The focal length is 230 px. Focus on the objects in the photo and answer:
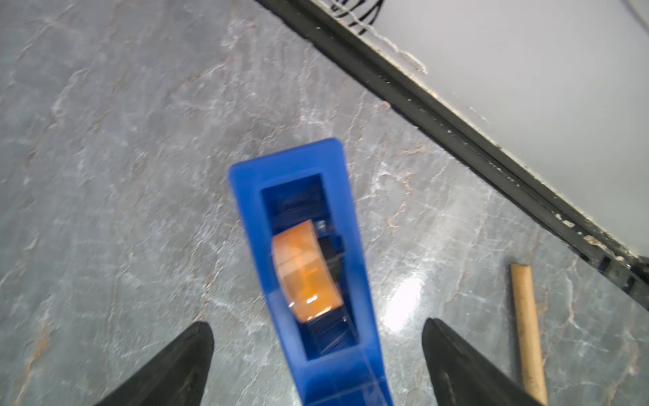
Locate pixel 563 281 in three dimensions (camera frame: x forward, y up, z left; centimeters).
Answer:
(18.5, -6.1, -20.1)

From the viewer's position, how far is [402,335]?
0.582ft

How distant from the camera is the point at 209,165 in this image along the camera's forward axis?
175 millimetres

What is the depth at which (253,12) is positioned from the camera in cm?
18.2

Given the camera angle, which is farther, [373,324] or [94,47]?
[94,47]

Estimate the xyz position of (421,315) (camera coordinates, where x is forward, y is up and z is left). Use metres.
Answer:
(0.179, -0.084, -0.081)

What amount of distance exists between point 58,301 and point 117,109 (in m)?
0.138

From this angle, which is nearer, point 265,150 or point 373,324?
point 373,324

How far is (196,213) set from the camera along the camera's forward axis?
173 millimetres

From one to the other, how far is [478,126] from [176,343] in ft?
0.834

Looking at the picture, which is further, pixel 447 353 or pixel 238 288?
pixel 238 288

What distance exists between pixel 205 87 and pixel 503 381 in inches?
8.74

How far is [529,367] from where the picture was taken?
171 millimetres

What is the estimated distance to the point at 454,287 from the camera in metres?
0.182

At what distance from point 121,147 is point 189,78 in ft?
0.233

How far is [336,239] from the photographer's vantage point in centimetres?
11.2

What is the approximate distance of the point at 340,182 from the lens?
0.363 ft

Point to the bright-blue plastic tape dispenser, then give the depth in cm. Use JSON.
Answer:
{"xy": [297, 165], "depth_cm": 11.0}
